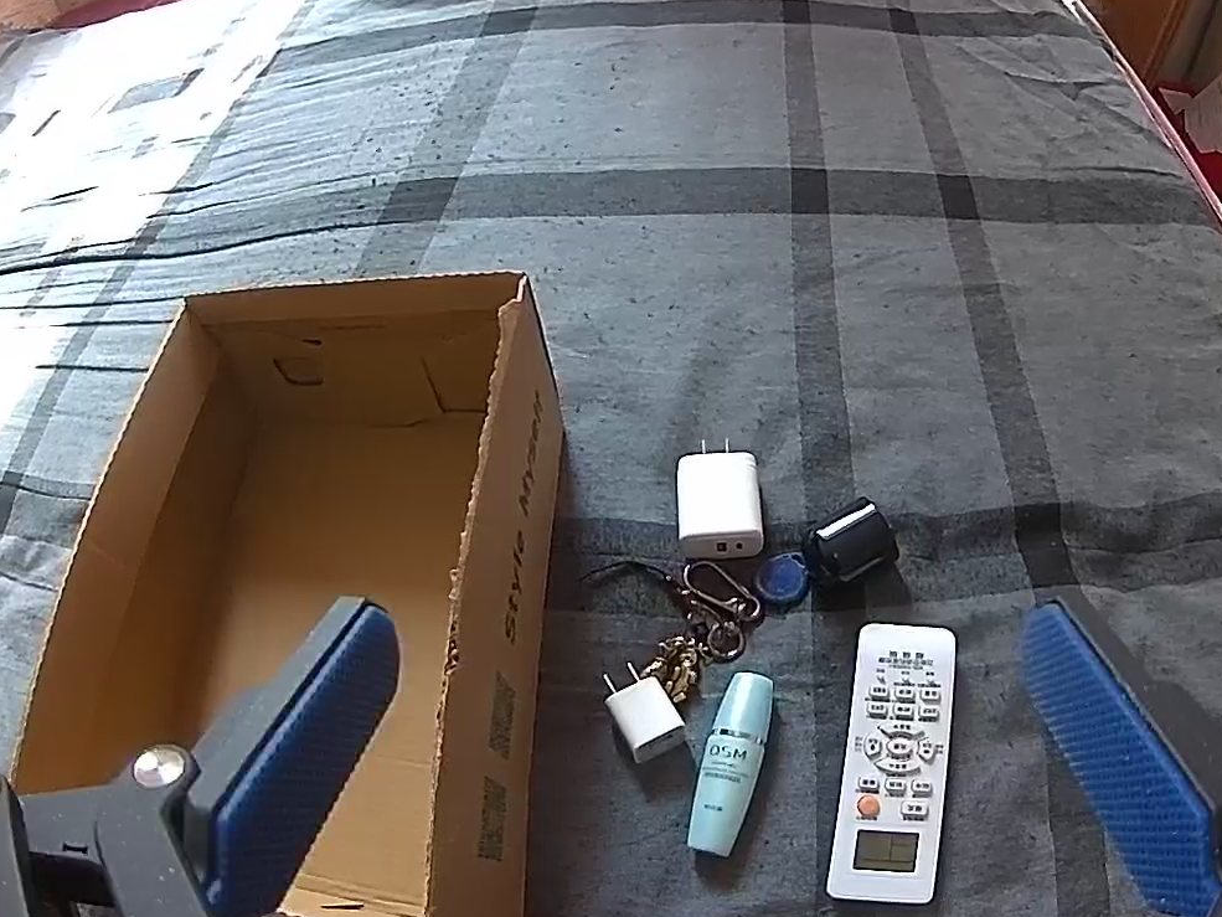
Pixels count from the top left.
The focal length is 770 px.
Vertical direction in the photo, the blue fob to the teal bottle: down.
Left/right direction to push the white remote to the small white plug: left.
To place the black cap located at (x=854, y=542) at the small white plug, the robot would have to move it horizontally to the left in the image.
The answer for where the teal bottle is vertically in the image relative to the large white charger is down.
